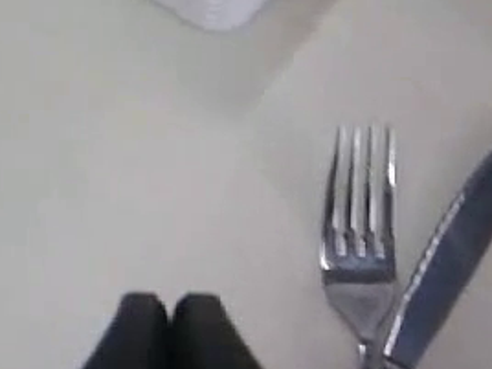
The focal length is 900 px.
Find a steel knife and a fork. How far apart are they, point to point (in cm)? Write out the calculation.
Steel knife: at (463, 237), depth ≈ 32.3 cm
Fork: at (357, 256), depth ≈ 32.4 cm
Gap across the image ≈ 3.8 cm
Depth gap = 32.4 - 32.3 = 0.1 cm
Distance = √(gap across the image² + depth gap²) = √(3.8² + 0.1²) = 3.8 cm
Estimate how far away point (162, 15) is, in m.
0.35
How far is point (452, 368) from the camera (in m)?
0.31
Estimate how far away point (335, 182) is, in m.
0.33
